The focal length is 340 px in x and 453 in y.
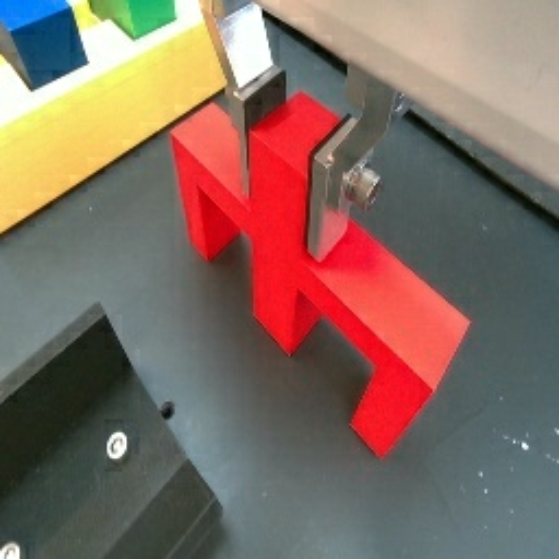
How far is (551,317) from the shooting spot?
22.2 centimetres

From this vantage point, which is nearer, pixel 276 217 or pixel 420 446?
pixel 276 217

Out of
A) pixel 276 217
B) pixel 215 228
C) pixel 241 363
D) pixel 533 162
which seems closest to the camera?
pixel 533 162

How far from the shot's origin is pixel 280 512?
164 mm

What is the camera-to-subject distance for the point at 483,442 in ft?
0.603

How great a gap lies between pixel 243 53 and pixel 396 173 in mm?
187

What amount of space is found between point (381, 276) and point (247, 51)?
8.6 centimetres

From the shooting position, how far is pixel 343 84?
32.8 cm

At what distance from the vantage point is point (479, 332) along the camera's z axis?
0.702 feet

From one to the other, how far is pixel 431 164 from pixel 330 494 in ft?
0.711

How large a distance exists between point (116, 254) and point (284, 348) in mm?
122

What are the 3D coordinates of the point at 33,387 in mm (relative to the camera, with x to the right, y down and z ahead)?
(-100, 34, 141)

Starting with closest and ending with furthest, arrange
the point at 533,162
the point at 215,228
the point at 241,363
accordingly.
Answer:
the point at 533,162
the point at 241,363
the point at 215,228

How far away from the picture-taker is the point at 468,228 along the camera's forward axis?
253 millimetres

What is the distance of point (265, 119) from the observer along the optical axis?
0.136 metres

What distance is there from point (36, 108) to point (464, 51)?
23.5 cm

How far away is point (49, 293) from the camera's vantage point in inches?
8.31

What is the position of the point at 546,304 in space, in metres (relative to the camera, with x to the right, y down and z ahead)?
(0.184, 0.013, 0.226)

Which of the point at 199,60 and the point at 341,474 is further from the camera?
the point at 199,60

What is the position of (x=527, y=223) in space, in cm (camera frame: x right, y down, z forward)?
(19.5, -3.2, 25.8)

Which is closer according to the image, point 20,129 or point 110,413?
point 110,413

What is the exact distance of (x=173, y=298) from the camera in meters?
0.214

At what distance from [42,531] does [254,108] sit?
0.165m
